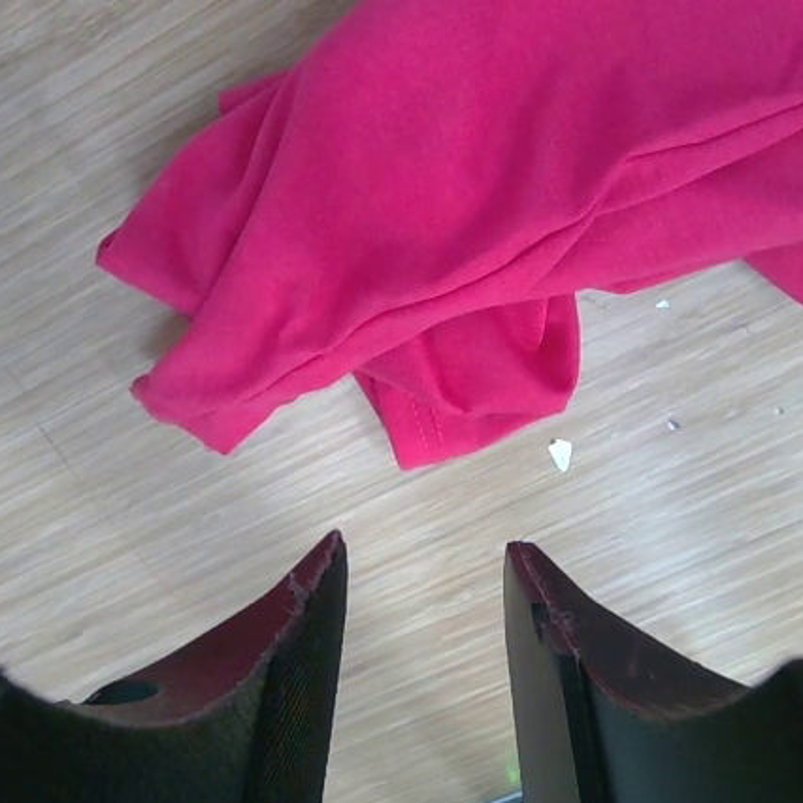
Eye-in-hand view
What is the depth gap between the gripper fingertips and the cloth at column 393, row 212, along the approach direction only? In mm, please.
93 millimetres
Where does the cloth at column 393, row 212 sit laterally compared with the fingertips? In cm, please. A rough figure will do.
Left 1 centimetre
